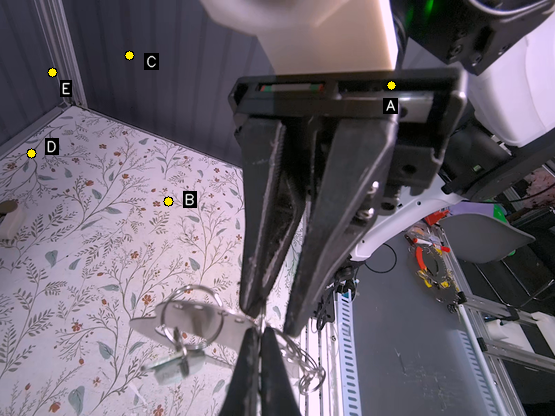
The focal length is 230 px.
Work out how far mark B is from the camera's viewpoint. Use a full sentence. Measured from the camera, mark B is 55.1 cm away.
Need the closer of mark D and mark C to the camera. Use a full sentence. Of mark D and mark C, the camera is closer to mark D.
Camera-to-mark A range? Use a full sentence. The camera sees mark A at a depth of 9.9 cm.
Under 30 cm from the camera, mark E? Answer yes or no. no
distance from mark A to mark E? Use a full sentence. The actual distance between mark A and mark E is close to 82.5 cm.
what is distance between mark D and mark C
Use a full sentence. Taking depth into account, mark D and mark C are 31.4 cm apart.
